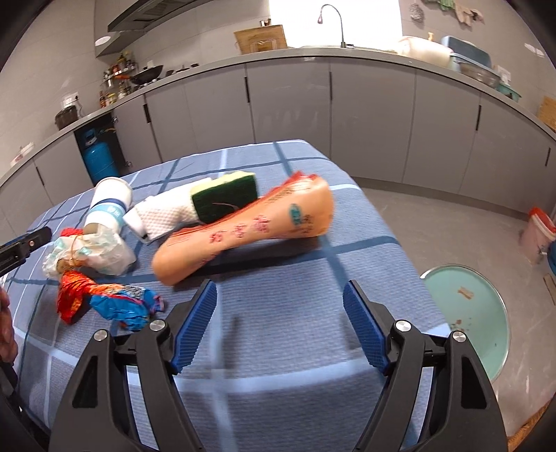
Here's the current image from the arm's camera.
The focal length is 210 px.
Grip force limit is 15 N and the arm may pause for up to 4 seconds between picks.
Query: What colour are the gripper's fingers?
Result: The gripper's fingers are black.
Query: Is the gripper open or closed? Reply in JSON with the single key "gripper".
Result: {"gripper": "open"}
Query: what depth is pixel (188, 343) at
Answer in cm.
Result: About 7.3 centimeters.
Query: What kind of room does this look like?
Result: It looks like a kitchen, with grey cabinets and a long counter.
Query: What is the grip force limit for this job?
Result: 15 N
